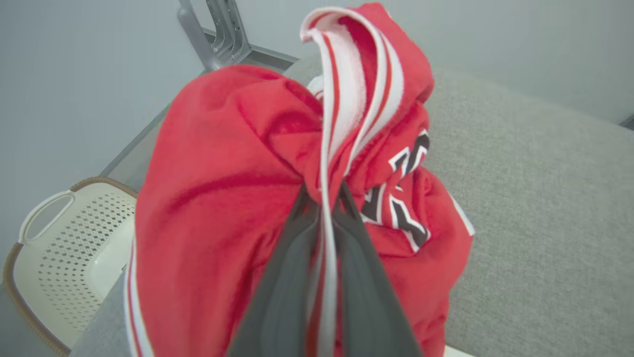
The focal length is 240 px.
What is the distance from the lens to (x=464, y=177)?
20.2 cm

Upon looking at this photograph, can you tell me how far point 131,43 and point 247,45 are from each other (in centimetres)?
35.5

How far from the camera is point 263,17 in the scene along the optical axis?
2.165 feet

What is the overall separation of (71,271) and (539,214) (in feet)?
2.50

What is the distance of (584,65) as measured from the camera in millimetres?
396

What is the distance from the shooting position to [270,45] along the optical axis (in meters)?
0.73

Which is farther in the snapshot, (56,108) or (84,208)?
(84,208)

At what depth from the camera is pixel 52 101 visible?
40.4 cm

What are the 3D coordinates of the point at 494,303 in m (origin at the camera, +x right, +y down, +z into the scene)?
(0.117, 0.088, 0.154)

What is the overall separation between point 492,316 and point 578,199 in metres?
0.13

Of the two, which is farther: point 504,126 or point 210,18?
point 210,18

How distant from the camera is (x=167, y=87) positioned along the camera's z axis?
0.60 m

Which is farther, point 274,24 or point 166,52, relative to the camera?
point 274,24

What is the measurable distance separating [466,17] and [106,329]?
646mm

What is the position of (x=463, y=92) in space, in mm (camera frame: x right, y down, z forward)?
(159, -84, 258)

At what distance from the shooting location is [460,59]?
496mm

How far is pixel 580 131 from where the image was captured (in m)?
0.23
